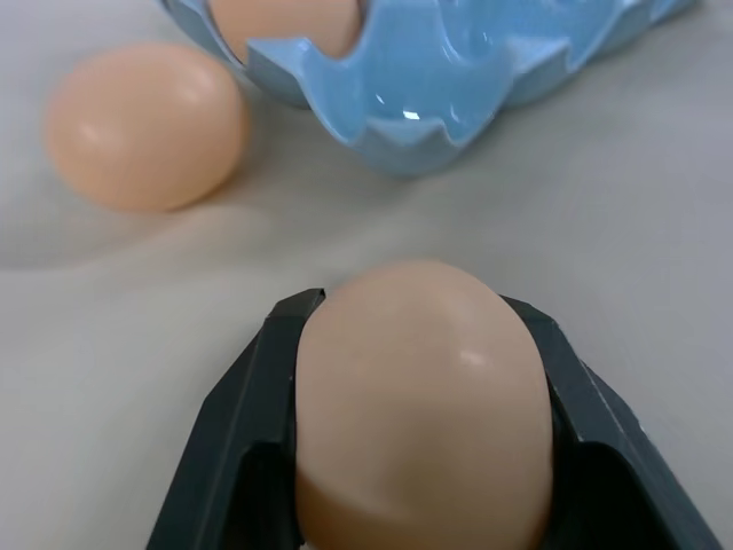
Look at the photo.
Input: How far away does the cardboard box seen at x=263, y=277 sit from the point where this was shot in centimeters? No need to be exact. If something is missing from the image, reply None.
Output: None
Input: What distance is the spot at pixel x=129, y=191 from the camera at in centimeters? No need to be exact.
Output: Approximately 11 cm.
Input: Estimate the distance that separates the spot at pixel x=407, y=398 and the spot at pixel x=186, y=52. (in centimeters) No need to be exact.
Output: Approximately 10 cm.
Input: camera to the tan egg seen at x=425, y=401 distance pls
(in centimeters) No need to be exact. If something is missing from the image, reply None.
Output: Approximately 6 cm.
